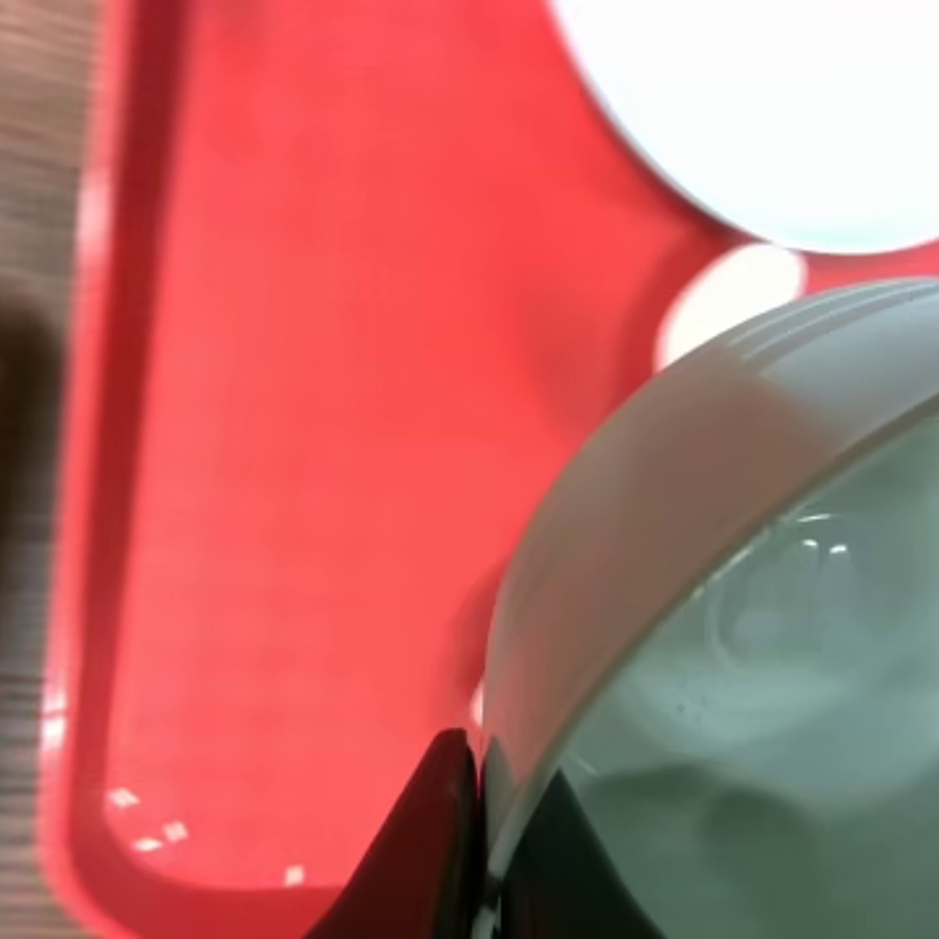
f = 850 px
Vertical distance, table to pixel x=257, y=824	0.0 cm.
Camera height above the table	21.9 cm.
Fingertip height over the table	14.0 cm.
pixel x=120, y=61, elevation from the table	1.7 cm.
